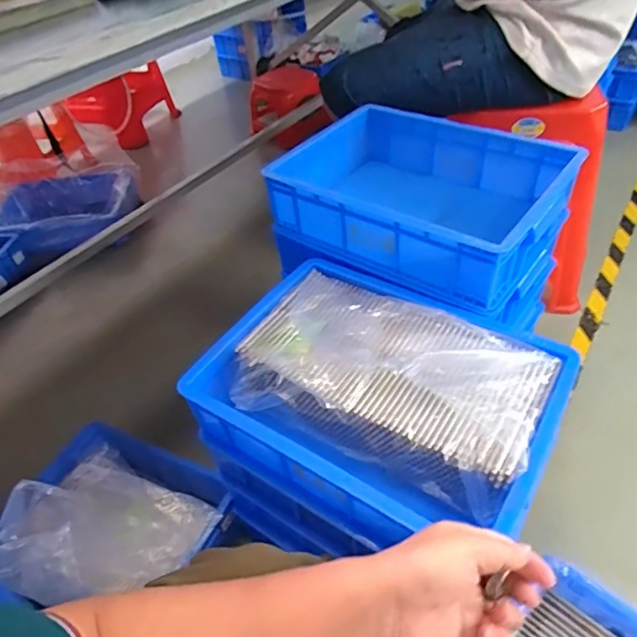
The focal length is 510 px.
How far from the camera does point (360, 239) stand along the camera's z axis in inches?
30.49

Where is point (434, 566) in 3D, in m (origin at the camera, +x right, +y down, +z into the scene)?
(0.074, 0.158, 0.321)

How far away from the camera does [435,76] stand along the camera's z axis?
0.909 metres

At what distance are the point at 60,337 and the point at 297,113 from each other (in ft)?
3.794

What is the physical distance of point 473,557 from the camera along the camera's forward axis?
334 millimetres

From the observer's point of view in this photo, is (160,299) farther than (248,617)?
Yes

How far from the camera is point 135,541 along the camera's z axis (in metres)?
0.779

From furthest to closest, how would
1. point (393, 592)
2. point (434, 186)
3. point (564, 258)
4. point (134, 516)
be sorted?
point (564, 258)
point (434, 186)
point (134, 516)
point (393, 592)

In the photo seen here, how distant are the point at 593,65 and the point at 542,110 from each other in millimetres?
109

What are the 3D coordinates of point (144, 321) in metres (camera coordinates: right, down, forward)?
(-0.491, 0.008, 1.431)

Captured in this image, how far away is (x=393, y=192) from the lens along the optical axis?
96.6 cm

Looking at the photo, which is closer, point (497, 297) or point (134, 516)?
point (497, 297)

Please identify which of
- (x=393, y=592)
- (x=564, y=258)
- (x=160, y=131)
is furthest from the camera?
(x=160, y=131)

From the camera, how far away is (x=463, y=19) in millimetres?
969

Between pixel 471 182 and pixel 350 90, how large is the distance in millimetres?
299

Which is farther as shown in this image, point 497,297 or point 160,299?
point 160,299

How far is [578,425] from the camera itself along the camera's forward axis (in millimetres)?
1049

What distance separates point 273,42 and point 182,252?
1.306m

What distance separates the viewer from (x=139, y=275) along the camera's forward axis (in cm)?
149.9

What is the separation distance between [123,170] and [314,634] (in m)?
1.629

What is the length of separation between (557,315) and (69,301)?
127.4 centimetres

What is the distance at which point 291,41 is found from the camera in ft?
7.421

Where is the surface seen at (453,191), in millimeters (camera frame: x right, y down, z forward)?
(243, -229, 910)
